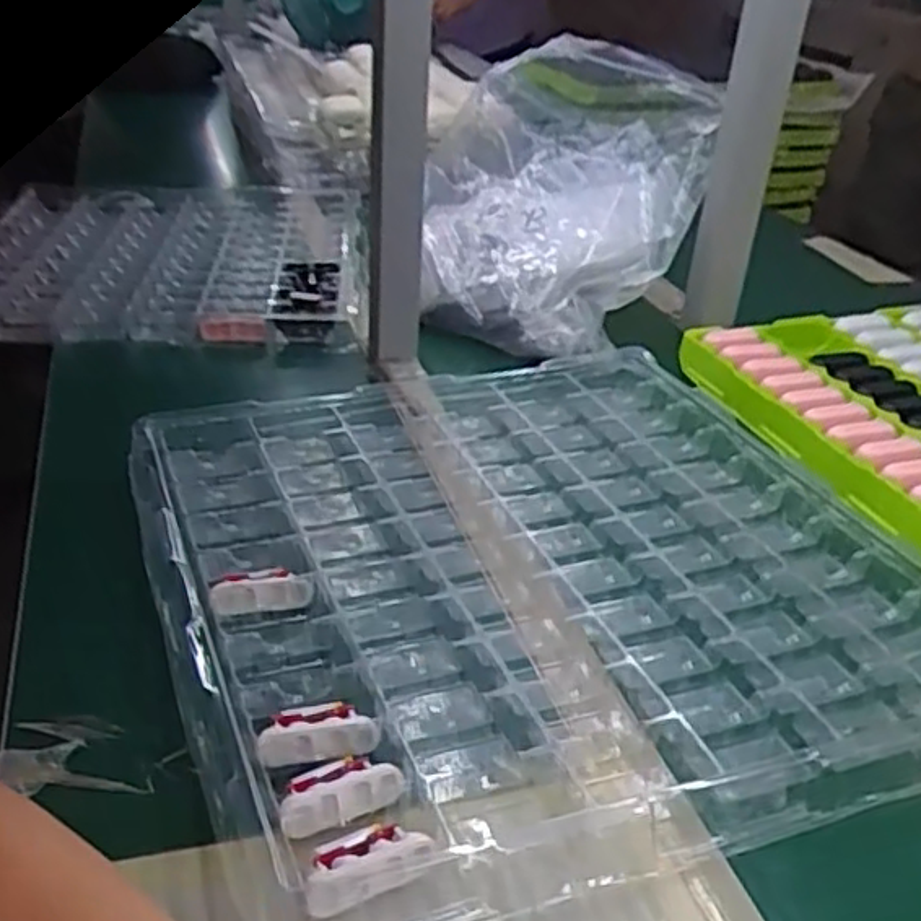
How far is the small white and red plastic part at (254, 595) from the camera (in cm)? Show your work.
Endpoints: (208, 599), (313, 589)
True size ≈ 6.6 cm
Apparent size = sqrt((313 - 208)^2 + (599 - 589)^2) = 105 px
Focal length ≈ 940 px
Distance = focal length * true size / apparent size = 940 * 6.6 / 105 = 59.1 cm
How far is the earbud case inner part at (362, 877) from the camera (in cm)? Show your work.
Endpoints: (304, 897), (433, 839)
True size ≈ 6.4 cm
Apparent size = sqrt((433 - 304)^2 + (897 - 839)^2) = 141 px
Distance = focal length * true size / apparent size = 940 * 6.4 / 141 = 42.7 cm
